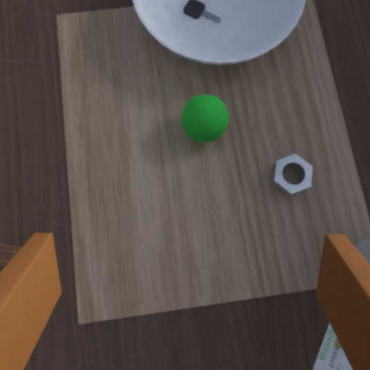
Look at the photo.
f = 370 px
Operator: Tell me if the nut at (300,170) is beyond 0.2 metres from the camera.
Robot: Yes.
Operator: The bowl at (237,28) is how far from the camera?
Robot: Roughly 44.5 centimetres from the viewpoint.
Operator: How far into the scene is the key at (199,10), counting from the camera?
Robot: The depth is 44.5 centimetres.
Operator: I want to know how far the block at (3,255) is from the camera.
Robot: Roughly 36.4 centimetres.
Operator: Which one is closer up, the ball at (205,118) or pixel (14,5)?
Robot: Pretty sure it's the ball at (205,118).
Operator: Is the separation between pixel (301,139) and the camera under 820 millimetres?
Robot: Yes.
